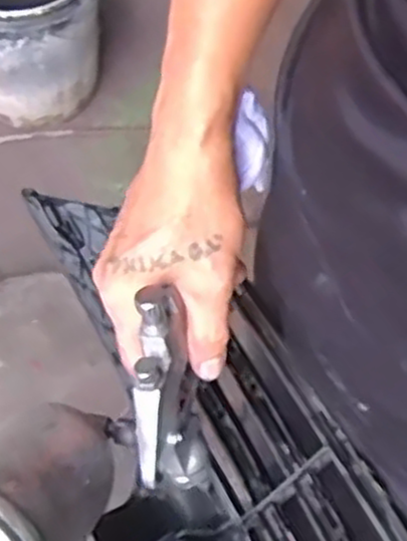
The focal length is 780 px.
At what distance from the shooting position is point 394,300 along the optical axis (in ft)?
1.00

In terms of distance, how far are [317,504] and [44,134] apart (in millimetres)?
1177

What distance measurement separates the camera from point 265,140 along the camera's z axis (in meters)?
0.47

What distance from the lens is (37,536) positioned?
0.35m

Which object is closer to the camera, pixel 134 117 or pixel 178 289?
pixel 178 289

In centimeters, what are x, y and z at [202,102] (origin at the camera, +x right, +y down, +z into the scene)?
(0.0, -8.4, 38.6)

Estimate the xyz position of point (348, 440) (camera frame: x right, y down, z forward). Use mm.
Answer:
(86, 100, 481)

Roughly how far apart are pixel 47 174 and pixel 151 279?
110.5 centimetres

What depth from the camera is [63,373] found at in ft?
4.18

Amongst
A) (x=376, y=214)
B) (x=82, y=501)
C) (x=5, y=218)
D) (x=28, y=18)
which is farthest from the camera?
(x=5, y=218)

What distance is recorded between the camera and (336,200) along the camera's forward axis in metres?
0.32

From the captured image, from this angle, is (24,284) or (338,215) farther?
(24,284)

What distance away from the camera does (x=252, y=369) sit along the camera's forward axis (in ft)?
1.72

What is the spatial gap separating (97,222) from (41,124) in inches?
38.49

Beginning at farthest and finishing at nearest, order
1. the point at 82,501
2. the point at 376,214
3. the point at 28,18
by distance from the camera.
the point at 28,18
the point at 82,501
the point at 376,214

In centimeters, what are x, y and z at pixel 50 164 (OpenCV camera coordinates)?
(-29.0, -20.2, 145.9)

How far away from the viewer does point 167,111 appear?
15.68 inches

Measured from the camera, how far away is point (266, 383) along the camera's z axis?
20.66 inches

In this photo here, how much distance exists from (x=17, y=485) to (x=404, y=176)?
0.22m

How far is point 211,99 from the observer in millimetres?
387

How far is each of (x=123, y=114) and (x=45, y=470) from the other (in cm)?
123.1

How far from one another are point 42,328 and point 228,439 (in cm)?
82.5

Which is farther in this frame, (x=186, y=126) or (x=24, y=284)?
(x=24, y=284)
